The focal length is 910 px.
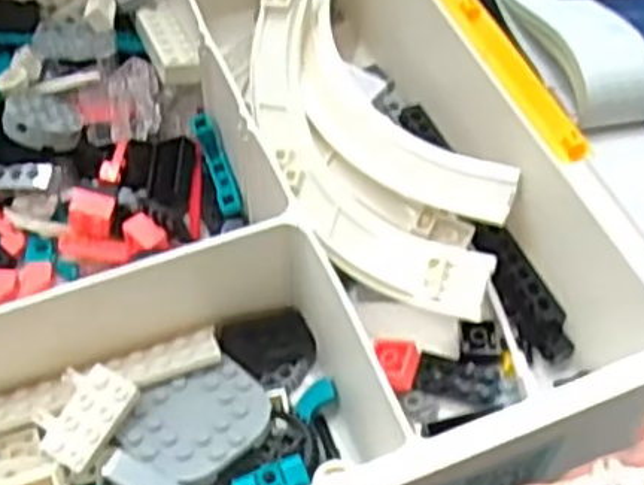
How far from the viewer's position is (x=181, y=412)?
0.314 metres

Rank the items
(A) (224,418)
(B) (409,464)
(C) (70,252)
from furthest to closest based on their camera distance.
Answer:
(C) (70,252), (A) (224,418), (B) (409,464)

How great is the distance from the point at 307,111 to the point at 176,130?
61 millimetres

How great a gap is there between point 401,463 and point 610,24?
0.948 feet

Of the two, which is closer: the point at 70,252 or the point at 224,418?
the point at 224,418

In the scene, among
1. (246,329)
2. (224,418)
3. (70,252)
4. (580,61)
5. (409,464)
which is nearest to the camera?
(409,464)

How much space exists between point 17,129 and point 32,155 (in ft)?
0.041

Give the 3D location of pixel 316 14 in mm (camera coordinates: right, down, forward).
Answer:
(-2, -105, 415)

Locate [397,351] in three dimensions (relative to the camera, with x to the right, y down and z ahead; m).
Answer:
(0.028, 0.041, 0.341)

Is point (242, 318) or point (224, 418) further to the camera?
point (242, 318)

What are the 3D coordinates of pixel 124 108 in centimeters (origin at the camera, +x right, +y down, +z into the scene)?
(-8.6, -5.9, 40.1)

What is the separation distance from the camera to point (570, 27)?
0.452 m

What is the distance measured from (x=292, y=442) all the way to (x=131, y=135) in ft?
0.529

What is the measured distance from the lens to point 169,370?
1.051 ft

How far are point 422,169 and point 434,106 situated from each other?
5.8cm

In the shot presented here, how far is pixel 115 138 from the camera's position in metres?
0.398

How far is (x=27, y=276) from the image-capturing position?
14.67 inches

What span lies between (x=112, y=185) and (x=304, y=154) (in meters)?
0.084

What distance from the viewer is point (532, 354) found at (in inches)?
14.00

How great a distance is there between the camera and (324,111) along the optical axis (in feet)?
1.273

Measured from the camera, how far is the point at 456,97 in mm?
391

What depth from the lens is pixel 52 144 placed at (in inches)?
15.20
